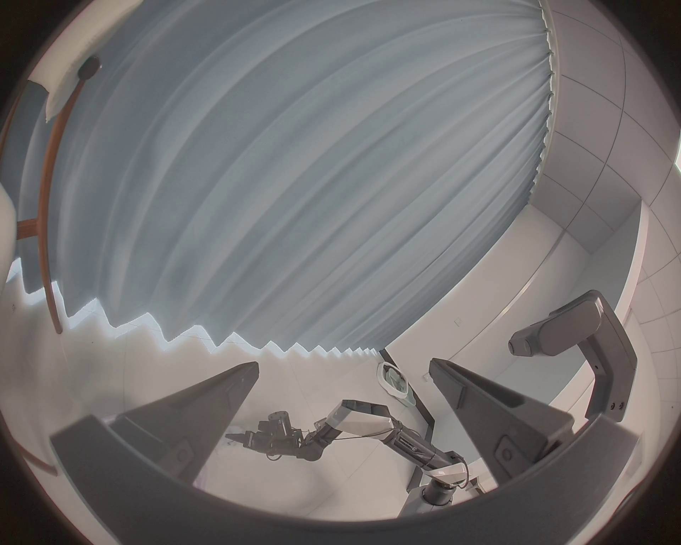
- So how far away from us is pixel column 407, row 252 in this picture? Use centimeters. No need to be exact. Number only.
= 88
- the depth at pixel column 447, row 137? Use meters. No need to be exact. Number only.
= 0.51
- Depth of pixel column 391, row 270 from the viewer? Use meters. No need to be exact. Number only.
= 0.93
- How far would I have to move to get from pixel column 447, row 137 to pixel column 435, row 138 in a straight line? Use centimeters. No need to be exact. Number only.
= 11
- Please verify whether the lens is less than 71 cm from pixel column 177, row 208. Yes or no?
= yes
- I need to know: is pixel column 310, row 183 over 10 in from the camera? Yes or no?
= yes
